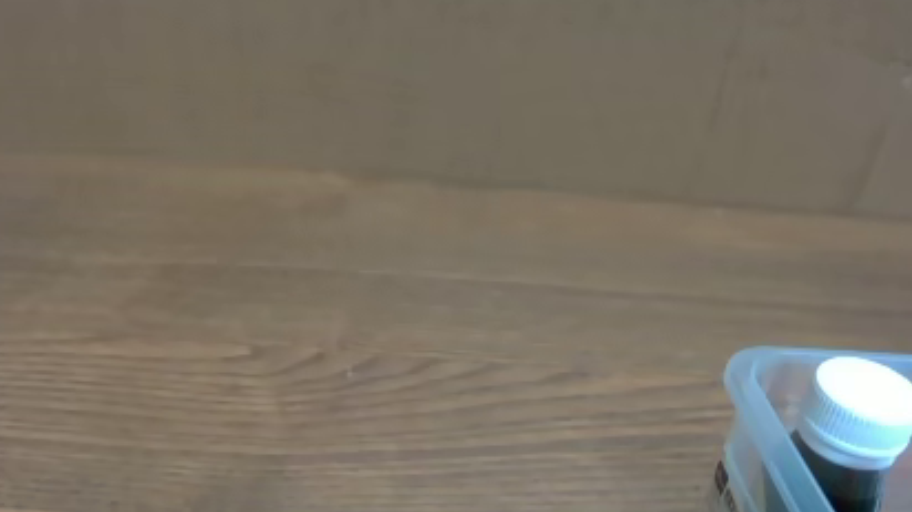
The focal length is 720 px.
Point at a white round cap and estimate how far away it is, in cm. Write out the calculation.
Location: (859, 422)
Edge pixels: (839, 464), (880, 366)
Apparent size = sqrt((880 - 839)**2 + (464 - 366)**2) = 106 px
Physical size ~ 3.2 cm
Depth = focal length * physical size / apparent size = 720 * 3.2 / 106 = 21.7 cm
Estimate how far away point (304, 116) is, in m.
0.57
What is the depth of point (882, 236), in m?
0.59
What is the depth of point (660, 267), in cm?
50.7
